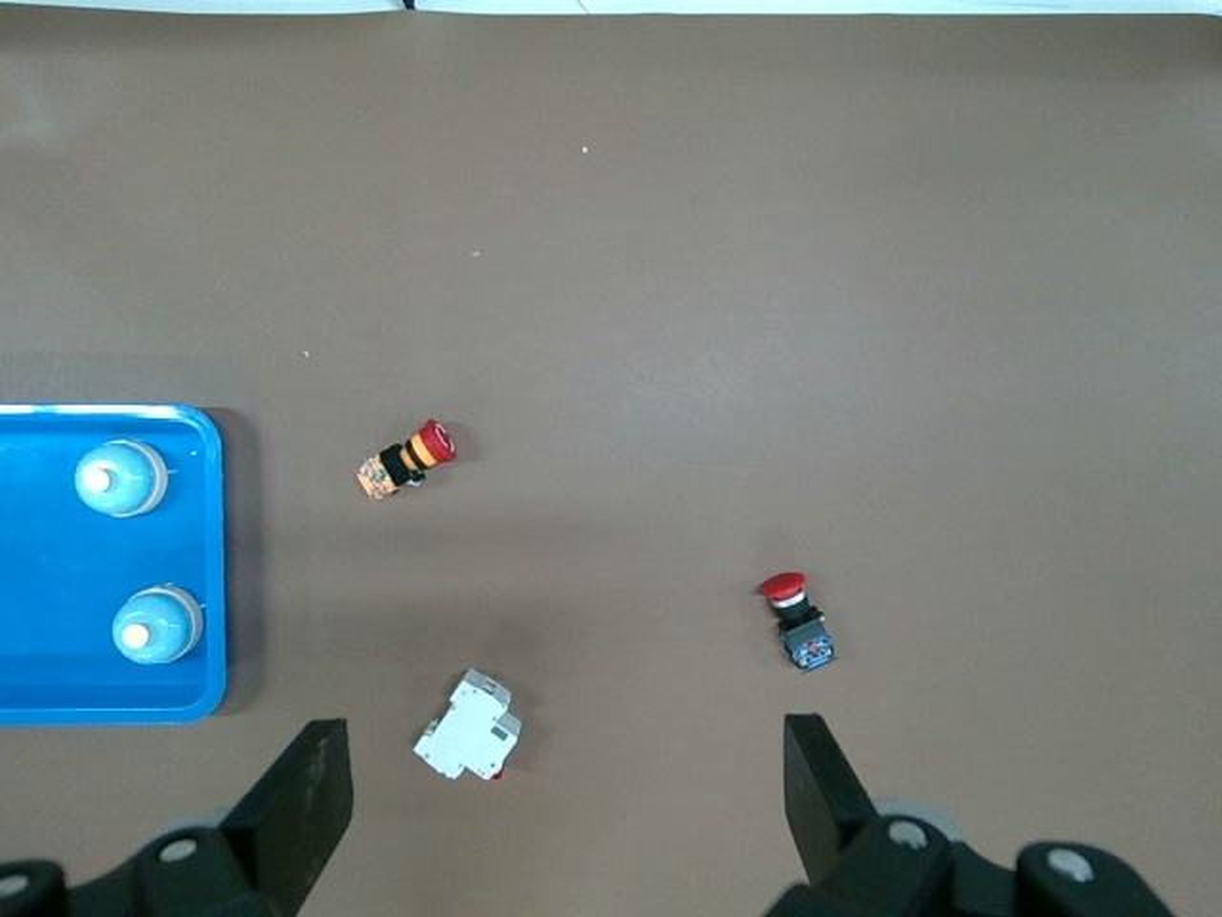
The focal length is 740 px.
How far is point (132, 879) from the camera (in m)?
0.099
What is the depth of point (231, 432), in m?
0.629
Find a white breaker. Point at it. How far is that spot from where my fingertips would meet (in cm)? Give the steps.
Where the fingertips would meet: pixel (566, 730), depth ≈ 16.4 cm
White breaker: pixel (468, 726), depth ≈ 60.8 cm
Forward = object depth - fingertip depth = 60.8 - 16.4 = 44.4 cm
Right of the fingertips ≈ -11.0 cm
Down from the fingertips ≈ 15.9 cm
Straight-line distance = √(forward² + right² + down²) = √(44.4² + (-11.0)² + 15.9²) = 48.4 cm
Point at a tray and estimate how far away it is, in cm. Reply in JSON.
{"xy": [39, 702], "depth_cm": 61.9}
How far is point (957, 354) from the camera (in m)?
0.637
